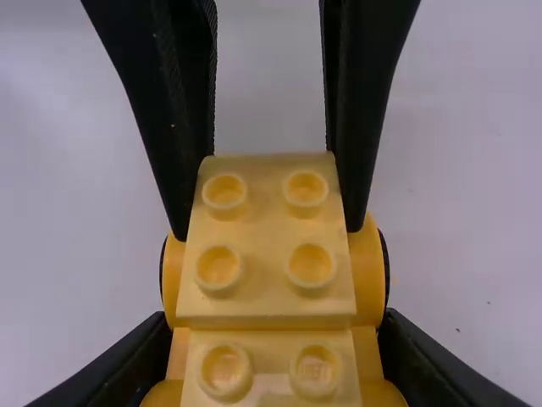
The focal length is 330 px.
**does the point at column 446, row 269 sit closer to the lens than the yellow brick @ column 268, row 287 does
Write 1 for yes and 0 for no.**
0

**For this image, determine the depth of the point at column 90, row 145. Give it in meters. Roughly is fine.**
Depth: 0.16 m.

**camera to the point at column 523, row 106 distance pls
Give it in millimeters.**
Approximately 161 mm.

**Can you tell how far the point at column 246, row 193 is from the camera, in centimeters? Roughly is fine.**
It's about 7 cm away.

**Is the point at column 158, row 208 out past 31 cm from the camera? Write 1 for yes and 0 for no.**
0

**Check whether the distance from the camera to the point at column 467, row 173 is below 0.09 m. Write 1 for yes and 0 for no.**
0

